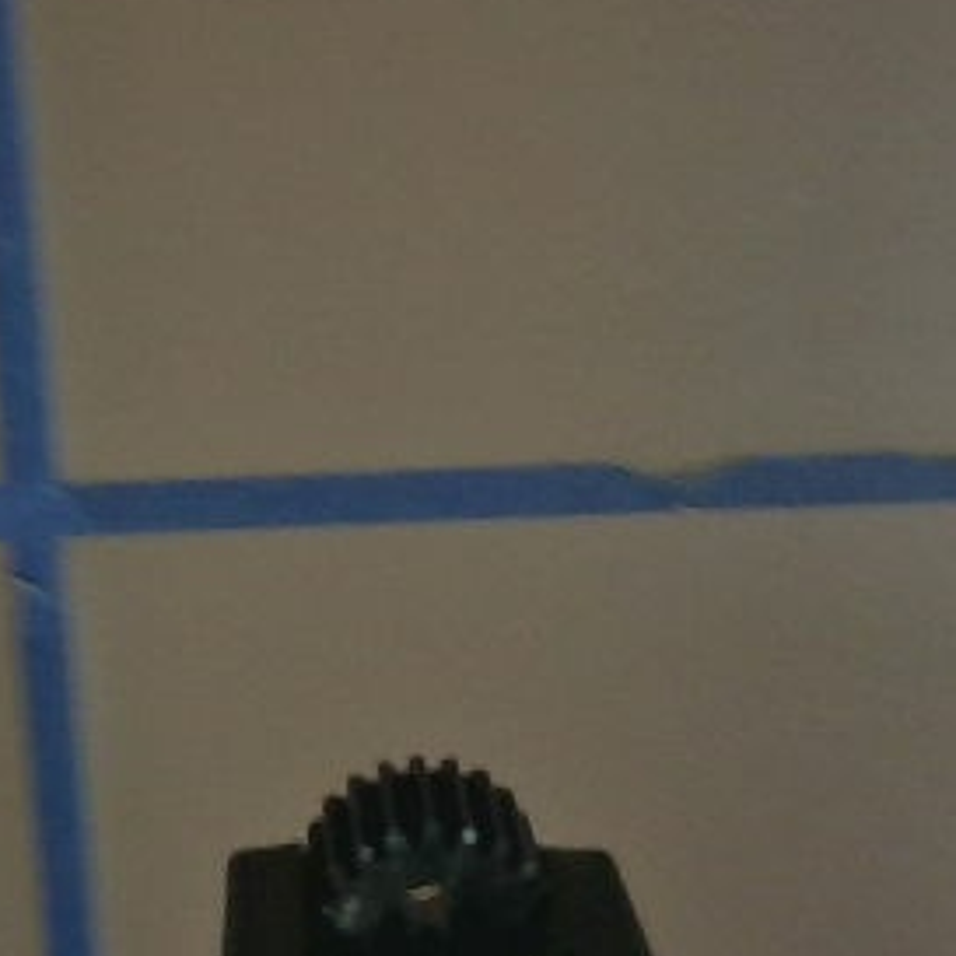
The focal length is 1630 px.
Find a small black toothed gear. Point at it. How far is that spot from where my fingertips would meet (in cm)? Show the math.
Where the fingertips would meet: pixel (421, 954), depth ≈ 16.0 cm
Small black toothed gear: pixel (421, 856), depth ≈ 15.1 cm
Forward = object depth - fingertip depth = 15.1 - 16.0 = -0.9 cm
Right of the fingertips ≈ -0.1 cm
Down from the fingertips ≈ -1.2 cm
Straight-line distance = √(forward² + right² + down²) = √((-0.9)² + (-0.1)² + (-1.2)²) = 1.5 cm
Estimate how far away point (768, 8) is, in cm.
30.1
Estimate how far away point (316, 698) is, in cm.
32.8
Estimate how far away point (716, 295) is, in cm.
31.3
